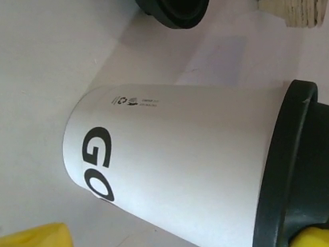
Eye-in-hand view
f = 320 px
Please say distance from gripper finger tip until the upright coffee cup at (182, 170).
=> It's 3.2 centimeters.
